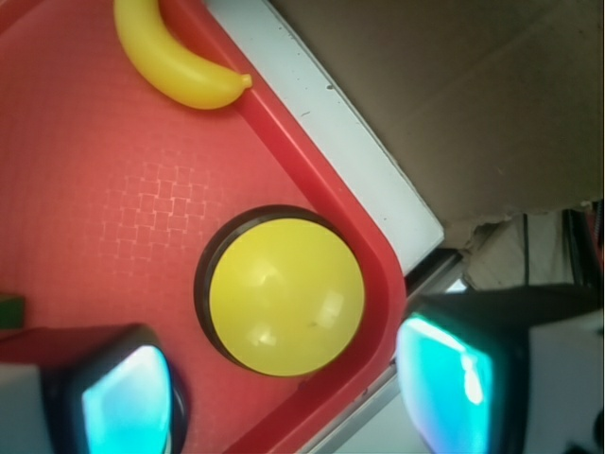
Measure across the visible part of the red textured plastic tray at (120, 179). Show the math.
Physical span ≈ 17.1 cm
Opposite edges: (28, 322), (288, 114)
Apparent span = sqrt((288 - 28)^2 + (322 - 114)^2) = 333 px
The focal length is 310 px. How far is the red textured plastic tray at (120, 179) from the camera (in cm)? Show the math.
Depth = focal length * physical span / apparent span = 310 * 17.1 / 333 = 15.9 cm
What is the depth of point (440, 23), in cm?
11.9
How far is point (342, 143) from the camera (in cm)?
19.3
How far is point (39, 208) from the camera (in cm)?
15.0
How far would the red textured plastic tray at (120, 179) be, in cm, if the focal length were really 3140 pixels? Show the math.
Depth = focal length * physical span / apparent span = 3140 * 17.1 / 333 = 161.2 cm
